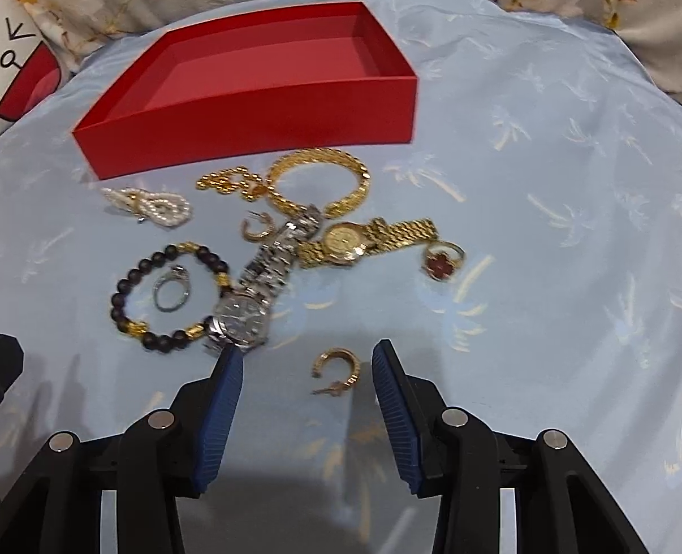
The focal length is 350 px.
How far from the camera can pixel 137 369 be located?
136 millimetres

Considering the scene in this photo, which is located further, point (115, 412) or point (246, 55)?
point (246, 55)

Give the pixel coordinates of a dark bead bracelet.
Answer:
(168, 295)

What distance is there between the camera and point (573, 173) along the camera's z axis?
0.674 ft

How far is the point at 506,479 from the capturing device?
62 mm

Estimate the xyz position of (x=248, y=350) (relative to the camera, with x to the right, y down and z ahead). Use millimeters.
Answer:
(-38, 31, 141)

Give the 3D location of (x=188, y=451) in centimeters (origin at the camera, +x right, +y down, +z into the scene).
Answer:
(-3.3, 3.9, 6.5)

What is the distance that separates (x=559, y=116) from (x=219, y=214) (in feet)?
0.973

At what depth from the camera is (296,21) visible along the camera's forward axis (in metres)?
0.326

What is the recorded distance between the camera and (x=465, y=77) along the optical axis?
0.276 m

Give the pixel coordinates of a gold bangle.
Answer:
(318, 182)

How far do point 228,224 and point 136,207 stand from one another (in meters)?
0.065

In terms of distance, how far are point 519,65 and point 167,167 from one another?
1.137 ft

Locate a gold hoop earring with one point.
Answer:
[338,369]

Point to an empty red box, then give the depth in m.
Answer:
(250, 106), 0.189 m

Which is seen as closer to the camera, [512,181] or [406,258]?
[406,258]

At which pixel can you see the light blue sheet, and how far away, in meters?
[561, 253], 0.167 meters

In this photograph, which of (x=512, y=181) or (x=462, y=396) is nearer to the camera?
(x=462, y=396)

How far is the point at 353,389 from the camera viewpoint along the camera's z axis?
0.435ft

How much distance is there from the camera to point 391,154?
0.216 metres

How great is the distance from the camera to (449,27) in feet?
1.079

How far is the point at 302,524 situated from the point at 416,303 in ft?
0.338

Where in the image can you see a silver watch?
(250, 304)
